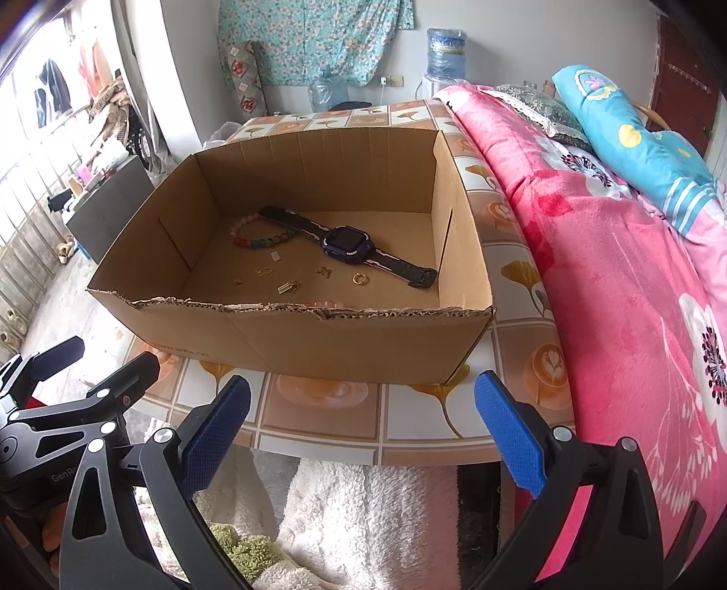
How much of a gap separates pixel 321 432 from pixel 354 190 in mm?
258

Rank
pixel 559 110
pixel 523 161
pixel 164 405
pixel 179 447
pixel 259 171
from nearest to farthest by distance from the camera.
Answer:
pixel 179 447 < pixel 164 405 < pixel 259 171 < pixel 523 161 < pixel 559 110

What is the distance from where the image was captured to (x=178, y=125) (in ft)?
4.033

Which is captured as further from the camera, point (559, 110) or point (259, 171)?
point (559, 110)

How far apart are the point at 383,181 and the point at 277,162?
12.5 centimetres

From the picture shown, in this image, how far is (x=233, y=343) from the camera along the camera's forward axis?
0.578 feet

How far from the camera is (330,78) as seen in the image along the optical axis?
54.85 inches

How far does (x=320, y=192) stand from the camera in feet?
1.044

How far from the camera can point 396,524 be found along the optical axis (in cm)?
16.6

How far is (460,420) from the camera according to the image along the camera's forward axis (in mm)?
191

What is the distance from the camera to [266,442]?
0.190 m

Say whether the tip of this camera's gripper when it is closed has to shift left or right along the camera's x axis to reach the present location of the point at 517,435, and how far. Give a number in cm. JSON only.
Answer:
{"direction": "right", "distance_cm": 4.8}

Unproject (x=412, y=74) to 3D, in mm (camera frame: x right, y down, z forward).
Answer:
(366, -1583, 1462)

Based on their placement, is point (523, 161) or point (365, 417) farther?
point (523, 161)

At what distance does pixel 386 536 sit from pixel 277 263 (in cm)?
28.6

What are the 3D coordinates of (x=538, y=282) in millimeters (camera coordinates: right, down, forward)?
(183, -18, 246)

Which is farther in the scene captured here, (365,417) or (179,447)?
(365,417)

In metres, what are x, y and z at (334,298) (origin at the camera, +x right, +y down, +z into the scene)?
(-0.025, -0.001, 0.265)

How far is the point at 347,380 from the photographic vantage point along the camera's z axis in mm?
215

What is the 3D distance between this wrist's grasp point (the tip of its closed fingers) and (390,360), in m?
0.044

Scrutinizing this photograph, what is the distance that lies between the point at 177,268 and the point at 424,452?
31.6 centimetres

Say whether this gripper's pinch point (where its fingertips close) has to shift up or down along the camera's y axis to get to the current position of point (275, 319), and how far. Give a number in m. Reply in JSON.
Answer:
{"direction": "up", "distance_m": 0.026}

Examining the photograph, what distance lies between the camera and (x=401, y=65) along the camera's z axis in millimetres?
1414

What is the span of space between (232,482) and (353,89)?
7.022ft

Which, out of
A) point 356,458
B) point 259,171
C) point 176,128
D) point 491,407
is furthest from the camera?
point 176,128

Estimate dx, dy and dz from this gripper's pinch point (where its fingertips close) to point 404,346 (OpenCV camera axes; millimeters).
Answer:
(23, -11, 20)

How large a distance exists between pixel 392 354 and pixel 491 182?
0.322 m
